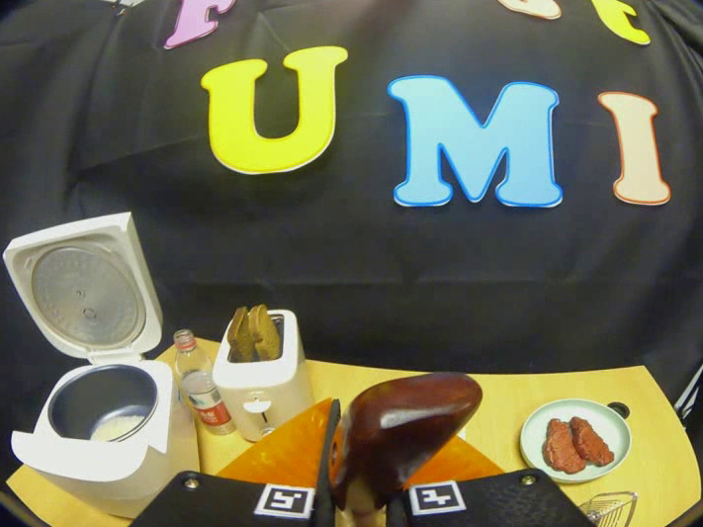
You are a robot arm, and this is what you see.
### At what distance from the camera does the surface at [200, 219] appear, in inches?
Around 26.0 inches.

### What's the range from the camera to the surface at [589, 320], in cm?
57.0 centimeters or so.

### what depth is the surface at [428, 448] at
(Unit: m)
Roughly 0.060 meters.

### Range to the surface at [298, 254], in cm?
Close to 65.4 centimeters.

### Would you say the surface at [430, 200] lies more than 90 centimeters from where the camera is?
Nope

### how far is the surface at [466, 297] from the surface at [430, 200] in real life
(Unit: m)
Straight line: 0.235 meters.

